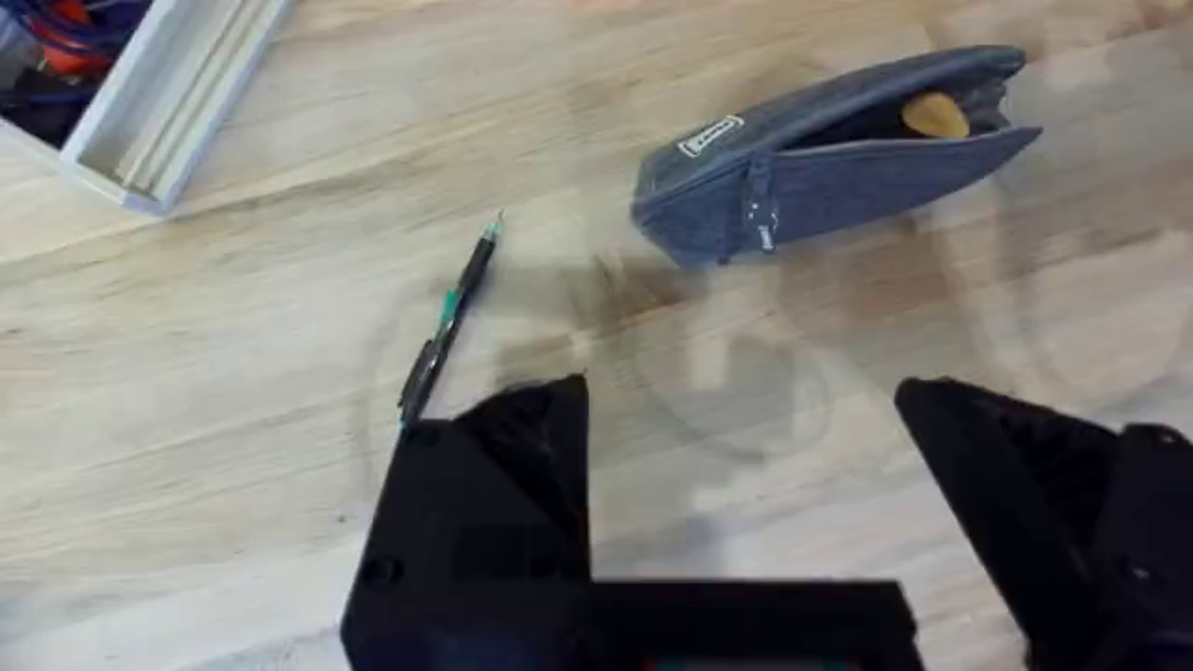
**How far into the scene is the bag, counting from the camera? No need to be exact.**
358 millimetres

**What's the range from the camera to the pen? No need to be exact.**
428 millimetres

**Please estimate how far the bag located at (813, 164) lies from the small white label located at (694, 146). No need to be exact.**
75 millimetres

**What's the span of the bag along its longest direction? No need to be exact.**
238 millimetres

